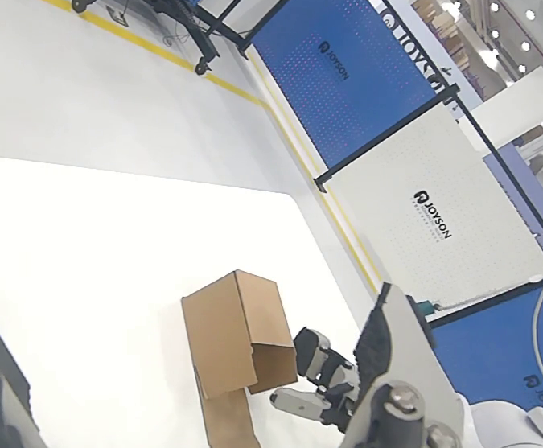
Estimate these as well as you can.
- Work out how far the spot at pixel <503, 315> is from the camera's viewpoint. Round it. Say it as you would aloud.
- Two hundred ninety-eight centimetres
- Which has the larger distance to the camera, the spot at pixel <532, 441> or the spot at pixel <417, 178>?
- The spot at pixel <417, 178>
- the spot at pixel <412, 404> further than 5 centimetres from cam
Reply YES or NO.
- YES
- Next, the distance between the spot at pixel <115, 80> and the spot at pixel <412, 404>. Round it. Say it as you would aloud.
- Two hundred two centimetres
- between the spot at pixel <115, 80> and the spot at pixel <119, 287> which is further from camera
- The spot at pixel <115, 80>
- Estimate depth: the spot at pixel <438, 323>. Round it. Say it as you would aloud.
- Three hundred nineteen centimetres
